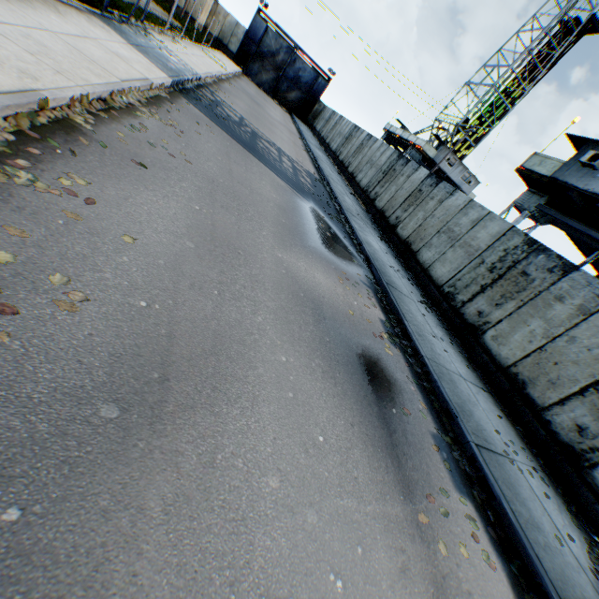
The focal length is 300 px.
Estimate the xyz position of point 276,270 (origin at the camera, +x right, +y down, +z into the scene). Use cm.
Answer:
(-41, -51, 530)

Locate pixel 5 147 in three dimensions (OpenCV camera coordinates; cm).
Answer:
(-321, -166, 327)

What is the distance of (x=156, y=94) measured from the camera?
8.14m

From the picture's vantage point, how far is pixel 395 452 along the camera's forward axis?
3840 millimetres

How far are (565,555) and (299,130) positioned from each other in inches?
1303

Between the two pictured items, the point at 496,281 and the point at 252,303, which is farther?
the point at 496,281

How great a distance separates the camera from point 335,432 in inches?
134

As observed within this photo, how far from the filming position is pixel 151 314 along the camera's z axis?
9.64ft

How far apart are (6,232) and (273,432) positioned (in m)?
2.96

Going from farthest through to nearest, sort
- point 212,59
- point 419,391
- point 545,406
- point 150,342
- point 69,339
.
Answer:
point 212,59 > point 545,406 > point 419,391 > point 150,342 > point 69,339

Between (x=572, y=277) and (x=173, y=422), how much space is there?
9444 mm

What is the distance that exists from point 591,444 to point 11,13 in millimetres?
13517

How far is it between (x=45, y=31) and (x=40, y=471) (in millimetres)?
8106

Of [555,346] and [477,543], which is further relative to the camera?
[555,346]

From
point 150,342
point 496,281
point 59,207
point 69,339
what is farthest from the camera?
point 496,281

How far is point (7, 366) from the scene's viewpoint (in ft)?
6.37

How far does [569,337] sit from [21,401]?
951cm

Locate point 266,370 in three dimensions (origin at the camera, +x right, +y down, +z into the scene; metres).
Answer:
(-0.38, 0.80, 3.41)

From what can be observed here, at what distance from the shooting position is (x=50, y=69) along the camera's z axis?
4.77 m

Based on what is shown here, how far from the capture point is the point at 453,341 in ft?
29.3

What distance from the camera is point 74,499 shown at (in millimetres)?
1707

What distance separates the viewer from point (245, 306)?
13.1 ft

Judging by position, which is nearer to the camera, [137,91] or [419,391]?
[419,391]
